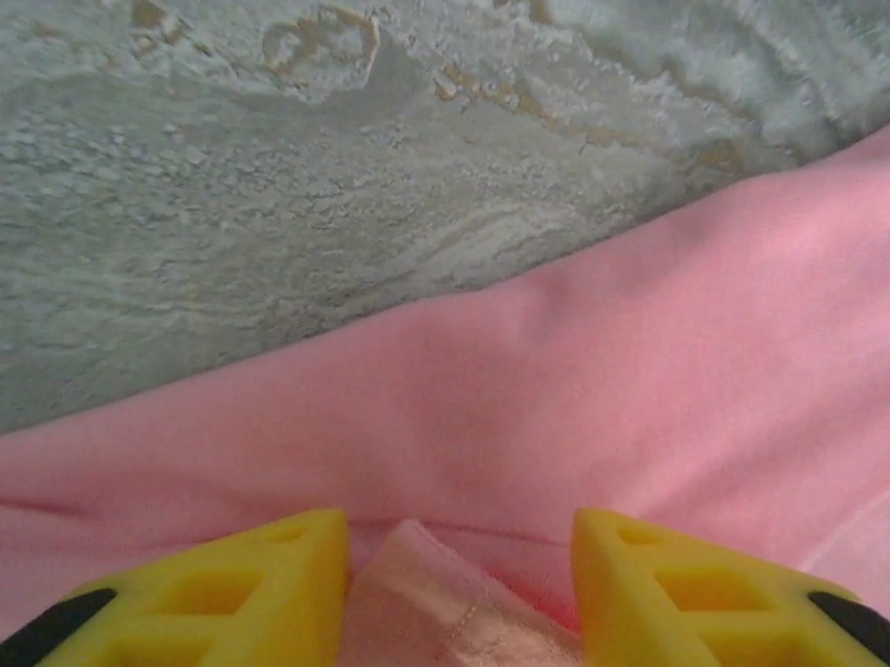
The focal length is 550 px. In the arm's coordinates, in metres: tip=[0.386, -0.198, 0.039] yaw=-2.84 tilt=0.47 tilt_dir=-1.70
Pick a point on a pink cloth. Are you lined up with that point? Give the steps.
Pink cloth: at (684, 375)
Where the gripper would land: (444, 511)
Error right in the image ≈ 0.053 m
Error up in the image ≈ 0.025 m
Image right, in the arm's axes = (cos(yaw), sin(yaw)) = (cos(-2.84), sin(-2.84)) = (-0.955, -0.297)
Image up, in the arm's axes = (-sin(yaw), cos(yaw)) = (0.297, -0.955)
Move = error right · image right + error up · image up = 0.053 · (-0.955, -0.297) + 0.025 · (0.297, -0.955) = (-0.043, -0.040) m
New position = tip + move = (0.386, -0.198) + (-0.043, -0.040) = (0.343, -0.238) m
Length of the move = √((-0.043)² + (-0.040)²) = 0.059 m
Lined up (within 0.02 m)? 0.059 ≥ 0.02, so no
